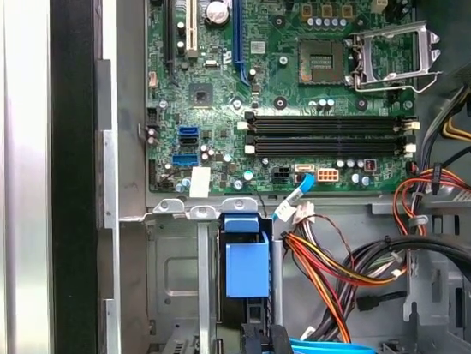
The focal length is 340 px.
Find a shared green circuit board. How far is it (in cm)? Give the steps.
Location: (295, 49)
Opposite edges: (147, 97), (413, 97)
Apparent size = 413 - 147 = 266 px
Physical size ~ 24.0 cm
Distance from the camera = focal length * physical size / apparent size = 340 * 24.0 / 266 = 30.7 cm
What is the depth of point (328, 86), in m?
0.307
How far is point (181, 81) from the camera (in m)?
0.301
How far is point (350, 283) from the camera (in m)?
0.247
